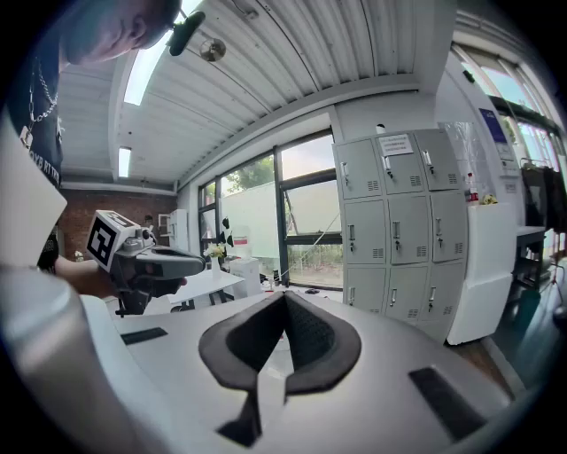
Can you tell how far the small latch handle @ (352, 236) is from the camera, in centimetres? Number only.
86.7
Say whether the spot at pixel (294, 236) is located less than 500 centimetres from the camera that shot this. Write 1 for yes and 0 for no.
1
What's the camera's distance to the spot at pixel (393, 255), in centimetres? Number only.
72.1
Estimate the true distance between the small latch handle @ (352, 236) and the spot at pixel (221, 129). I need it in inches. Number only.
96.3
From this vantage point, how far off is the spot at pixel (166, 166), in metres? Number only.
2.411
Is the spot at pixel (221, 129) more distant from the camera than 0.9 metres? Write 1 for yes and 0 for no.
1
